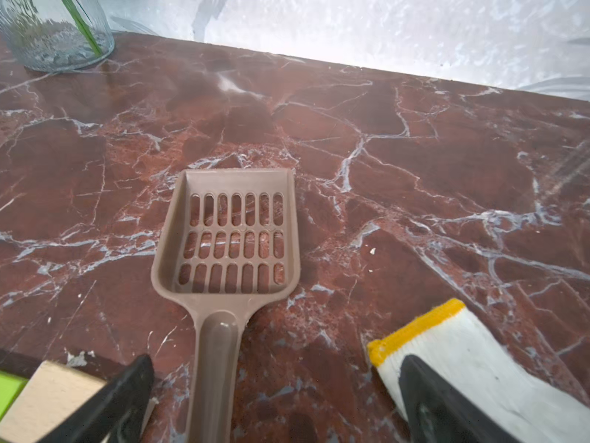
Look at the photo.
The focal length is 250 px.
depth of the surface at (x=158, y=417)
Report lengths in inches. 4.8
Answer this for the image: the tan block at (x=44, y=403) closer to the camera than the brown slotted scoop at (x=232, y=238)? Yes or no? yes
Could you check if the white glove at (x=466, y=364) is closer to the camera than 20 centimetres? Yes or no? yes
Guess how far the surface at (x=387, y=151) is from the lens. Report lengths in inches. 10.1
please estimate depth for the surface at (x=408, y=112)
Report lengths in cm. 30.0
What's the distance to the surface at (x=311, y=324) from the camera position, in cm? 15.5
